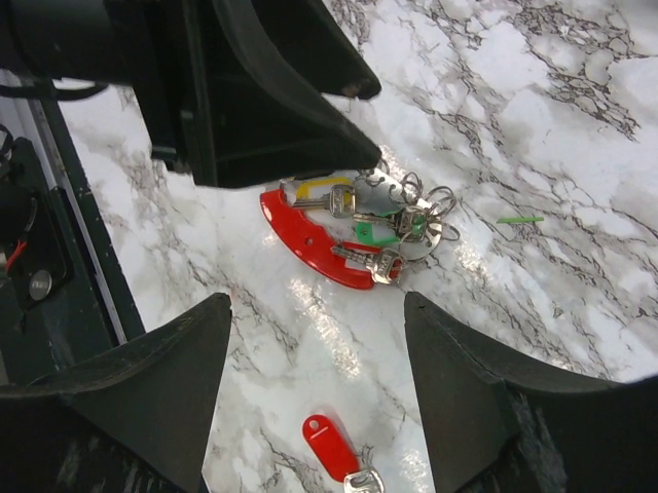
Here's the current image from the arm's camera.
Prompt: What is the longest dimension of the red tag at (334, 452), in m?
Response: Looks like 0.044 meters.

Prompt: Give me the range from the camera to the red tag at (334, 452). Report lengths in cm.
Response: The depth is 26.5 centimeters.

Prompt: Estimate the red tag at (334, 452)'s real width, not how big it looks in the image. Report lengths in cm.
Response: Close to 2.1 centimeters.

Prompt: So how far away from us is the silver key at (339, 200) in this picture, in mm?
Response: The silver key at (339, 200) sits about 301 millimeters away.

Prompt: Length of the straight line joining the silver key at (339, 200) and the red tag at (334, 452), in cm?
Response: Around 17.4 centimeters, point to point.

